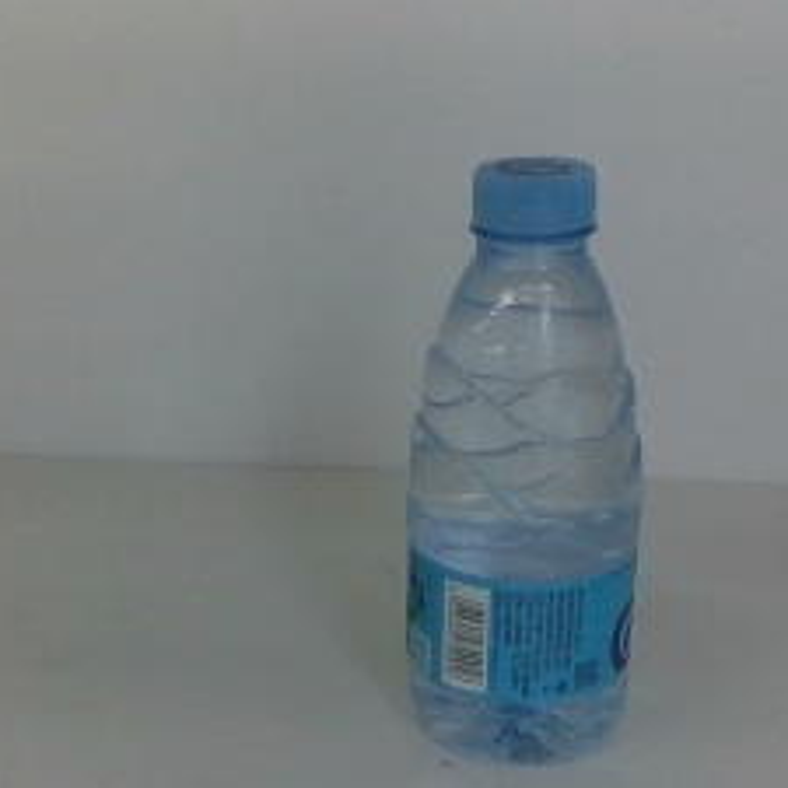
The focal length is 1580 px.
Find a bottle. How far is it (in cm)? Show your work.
Pixel: (527, 429)
Edge pixels: (523, 159), (523, 761)
Size in the image = 761 - 159 = 602 px
True size ≈ 16.3 cm
Distance = focal length · true size / size in the image = 1580 · 16.3 / 602 = 42.8 cm
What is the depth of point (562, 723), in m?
0.442
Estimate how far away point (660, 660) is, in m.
0.507
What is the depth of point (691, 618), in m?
0.532
